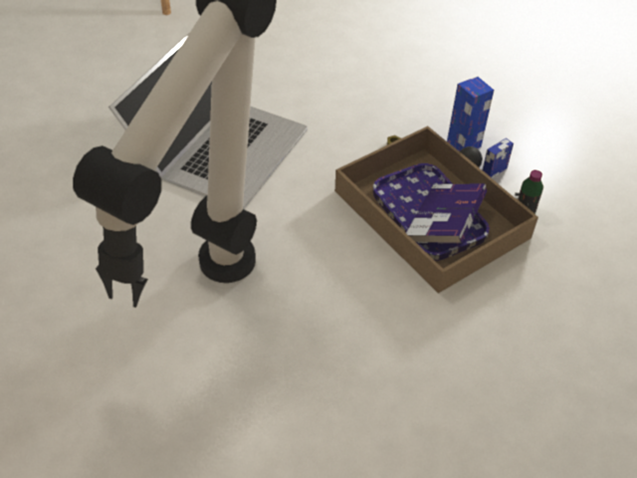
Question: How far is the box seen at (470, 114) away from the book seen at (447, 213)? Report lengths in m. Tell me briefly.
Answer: Between the box seen at (470, 114) and the book seen at (447, 213), the distance is 0.30 metres.

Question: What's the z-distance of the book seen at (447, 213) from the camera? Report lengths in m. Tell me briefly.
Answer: The camera is separated from the book seen at (447, 213) by 1.89 metres.

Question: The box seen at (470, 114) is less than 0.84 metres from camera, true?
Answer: No.

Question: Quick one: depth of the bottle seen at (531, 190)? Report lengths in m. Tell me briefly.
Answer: Along the camera's viewing axis, the bottle seen at (531, 190) is 1.91 metres out.

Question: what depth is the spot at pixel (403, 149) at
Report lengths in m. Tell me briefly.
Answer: Looking through the camera, the spot at pixel (403, 149) is about 2.08 metres away.

